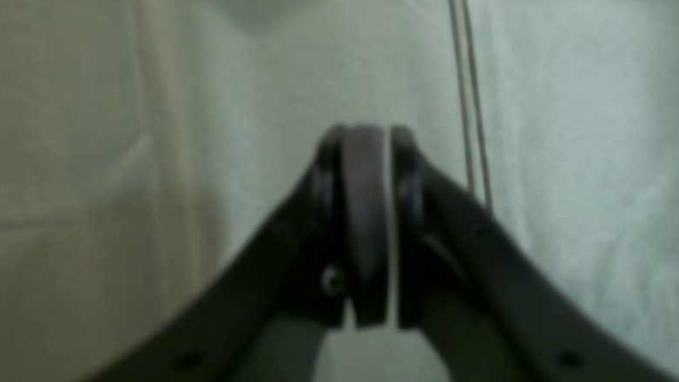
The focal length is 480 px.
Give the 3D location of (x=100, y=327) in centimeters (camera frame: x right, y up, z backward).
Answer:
(-8.6, -5.0, -18.1)

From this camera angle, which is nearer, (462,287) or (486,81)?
(462,287)

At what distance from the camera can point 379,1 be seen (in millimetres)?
205

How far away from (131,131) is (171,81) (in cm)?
2.5

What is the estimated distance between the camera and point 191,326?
66 mm

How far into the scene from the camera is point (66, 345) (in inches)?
7.08

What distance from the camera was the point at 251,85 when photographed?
19.7 centimetres

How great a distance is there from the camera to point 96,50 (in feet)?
0.65

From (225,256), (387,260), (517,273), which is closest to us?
(517,273)

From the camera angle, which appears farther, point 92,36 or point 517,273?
point 92,36

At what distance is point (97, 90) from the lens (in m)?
0.20

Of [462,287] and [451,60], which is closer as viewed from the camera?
[462,287]

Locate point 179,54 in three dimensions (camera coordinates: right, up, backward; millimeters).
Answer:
(-63, 55, -198)

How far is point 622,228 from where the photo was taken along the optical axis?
0.636 feet

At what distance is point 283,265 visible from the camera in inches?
3.05

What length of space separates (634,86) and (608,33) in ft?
0.09

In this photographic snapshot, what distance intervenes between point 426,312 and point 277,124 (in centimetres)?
12.1

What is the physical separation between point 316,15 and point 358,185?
130 millimetres

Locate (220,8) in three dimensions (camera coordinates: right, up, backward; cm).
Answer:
(-4.8, 7.5, -20.2)

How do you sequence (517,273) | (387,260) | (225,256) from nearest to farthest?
(517,273) < (387,260) < (225,256)

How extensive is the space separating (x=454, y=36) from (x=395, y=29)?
0.03 metres

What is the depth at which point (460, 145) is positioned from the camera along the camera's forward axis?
0.645 ft
